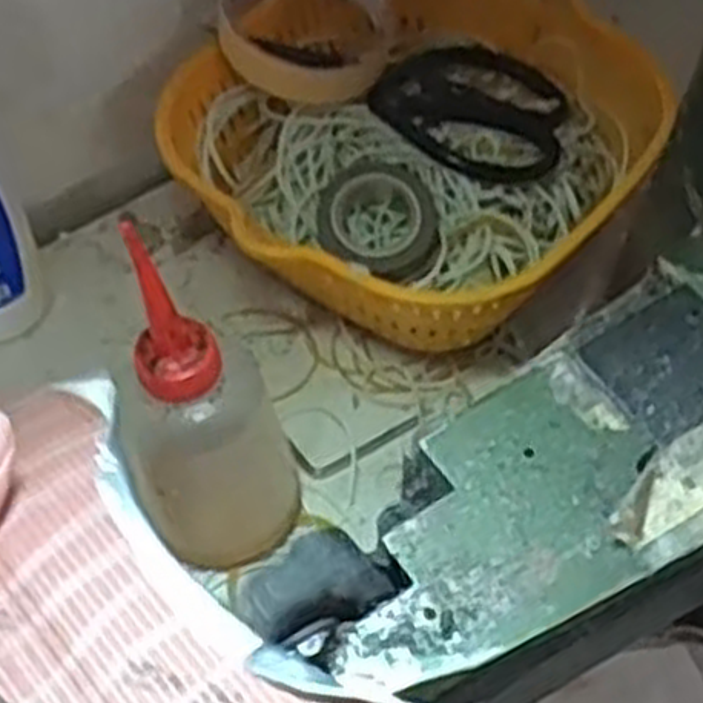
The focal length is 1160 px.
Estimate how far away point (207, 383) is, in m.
0.413
